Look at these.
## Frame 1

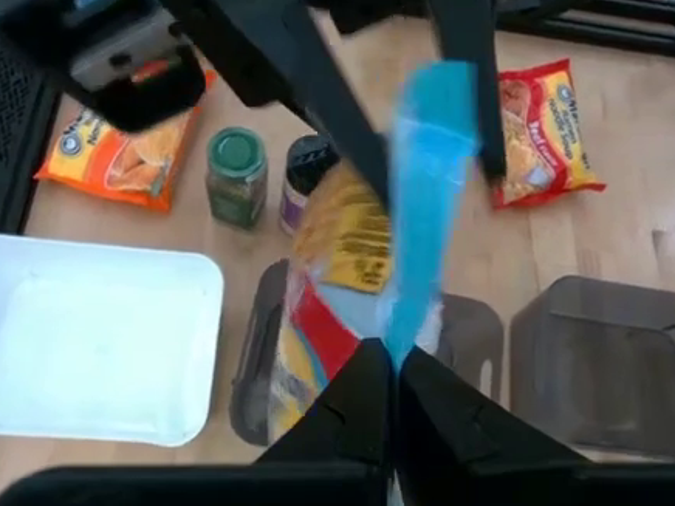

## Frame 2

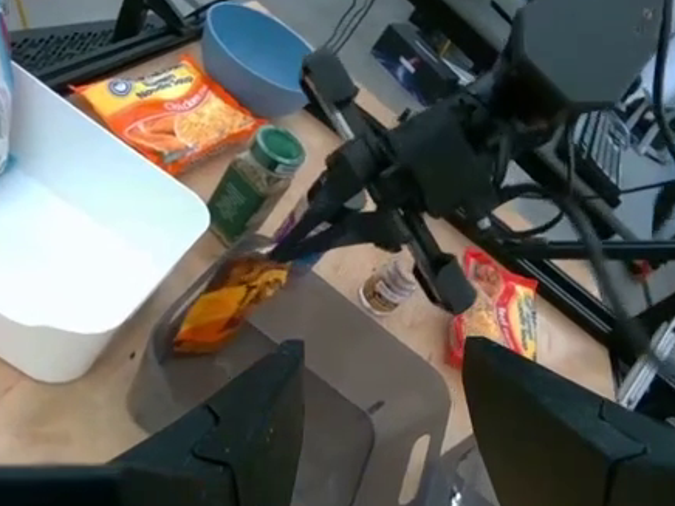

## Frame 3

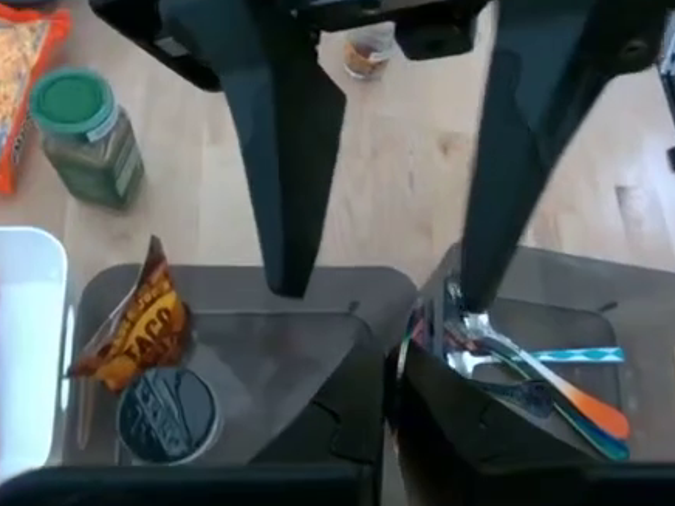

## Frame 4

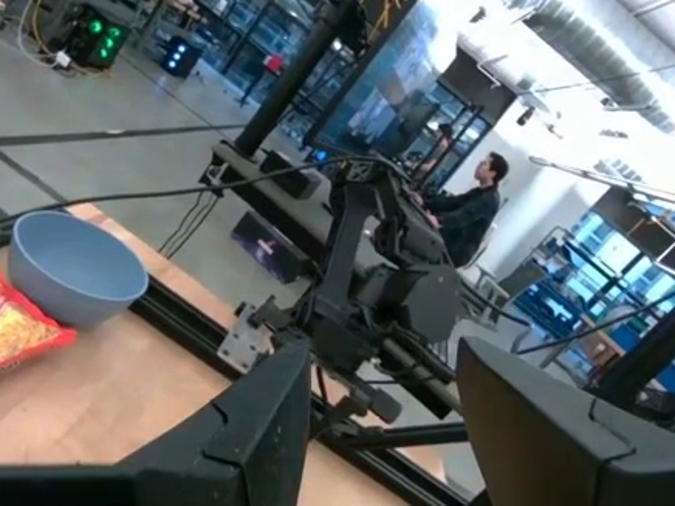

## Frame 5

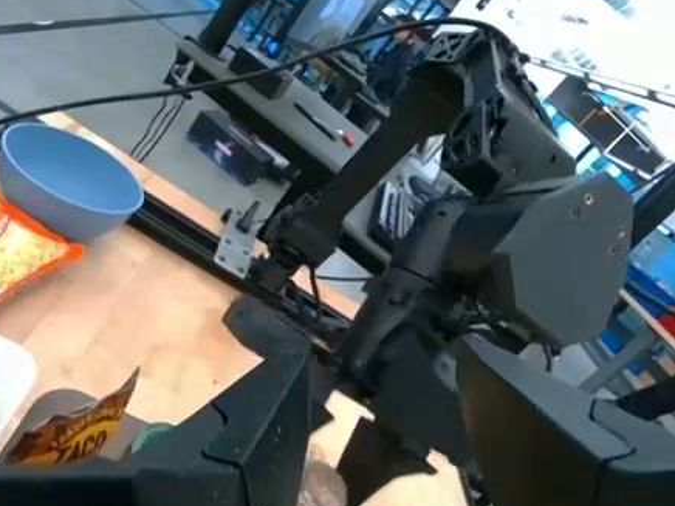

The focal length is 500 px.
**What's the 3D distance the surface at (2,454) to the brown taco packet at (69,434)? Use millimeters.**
43 millimeters

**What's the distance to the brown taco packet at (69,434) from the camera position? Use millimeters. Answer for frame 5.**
264 millimeters

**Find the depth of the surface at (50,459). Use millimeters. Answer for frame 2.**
273 millimeters

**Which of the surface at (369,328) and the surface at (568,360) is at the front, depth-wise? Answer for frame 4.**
The surface at (369,328)

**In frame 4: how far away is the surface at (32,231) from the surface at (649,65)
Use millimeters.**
4390 millimeters

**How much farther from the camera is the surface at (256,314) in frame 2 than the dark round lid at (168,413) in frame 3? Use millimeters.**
174 millimeters

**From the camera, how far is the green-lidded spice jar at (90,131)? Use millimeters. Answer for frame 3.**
278 millimeters

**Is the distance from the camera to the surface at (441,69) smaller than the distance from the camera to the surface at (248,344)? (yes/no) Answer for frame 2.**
No

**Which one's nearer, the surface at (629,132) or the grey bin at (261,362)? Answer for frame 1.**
The grey bin at (261,362)

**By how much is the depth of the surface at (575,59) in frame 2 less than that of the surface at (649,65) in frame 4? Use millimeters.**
3520 millimeters

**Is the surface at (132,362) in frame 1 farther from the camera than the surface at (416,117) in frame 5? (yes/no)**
No

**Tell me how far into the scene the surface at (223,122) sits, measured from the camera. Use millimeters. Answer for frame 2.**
491 millimeters

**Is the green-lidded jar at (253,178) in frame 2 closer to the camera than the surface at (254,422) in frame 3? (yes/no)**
No

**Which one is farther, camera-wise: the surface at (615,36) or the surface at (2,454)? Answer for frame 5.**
The surface at (615,36)

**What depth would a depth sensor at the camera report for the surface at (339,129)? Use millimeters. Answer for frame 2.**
318 millimeters

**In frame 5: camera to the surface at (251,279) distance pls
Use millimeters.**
705 millimeters

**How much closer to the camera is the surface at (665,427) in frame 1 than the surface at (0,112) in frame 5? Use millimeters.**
1730 millimeters

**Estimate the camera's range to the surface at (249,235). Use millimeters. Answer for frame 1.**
469 millimeters

